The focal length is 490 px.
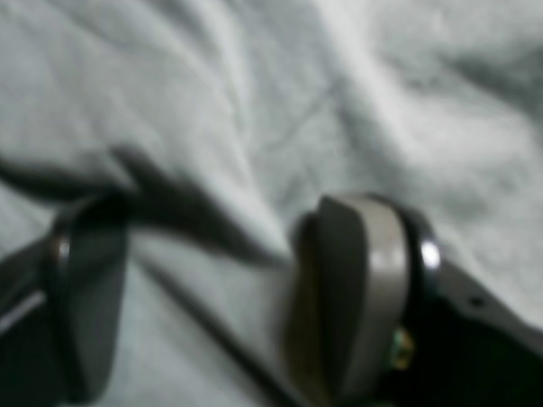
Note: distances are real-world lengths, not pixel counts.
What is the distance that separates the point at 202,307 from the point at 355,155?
0.051m

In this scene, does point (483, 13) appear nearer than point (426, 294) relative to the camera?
No

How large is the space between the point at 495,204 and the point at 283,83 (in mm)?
58

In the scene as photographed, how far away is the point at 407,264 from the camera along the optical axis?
0.275 feet

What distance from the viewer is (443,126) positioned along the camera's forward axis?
13.1cm

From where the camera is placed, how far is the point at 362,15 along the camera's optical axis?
0.448 ft

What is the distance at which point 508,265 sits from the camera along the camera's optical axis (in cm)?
11.9

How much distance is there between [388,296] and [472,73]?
0.267 feet

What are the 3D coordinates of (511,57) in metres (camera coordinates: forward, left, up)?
(0.138, -0.062, 0.038)

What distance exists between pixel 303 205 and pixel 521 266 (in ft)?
0.175

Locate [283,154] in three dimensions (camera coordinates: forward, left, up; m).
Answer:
(0.117, -0.002, 0.011)

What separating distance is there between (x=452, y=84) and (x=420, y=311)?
0.076 m

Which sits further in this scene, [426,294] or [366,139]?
[366,139]

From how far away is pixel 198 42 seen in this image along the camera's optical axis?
122 mm

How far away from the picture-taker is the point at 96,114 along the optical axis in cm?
10.8

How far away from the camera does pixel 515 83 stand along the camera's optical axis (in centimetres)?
13.9

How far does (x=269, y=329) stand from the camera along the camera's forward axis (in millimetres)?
109

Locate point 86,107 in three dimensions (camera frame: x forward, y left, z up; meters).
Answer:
(0.109, 0.041, 0.021)

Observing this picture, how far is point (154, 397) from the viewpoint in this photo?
10.2cm

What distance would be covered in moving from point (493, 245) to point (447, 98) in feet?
0.135
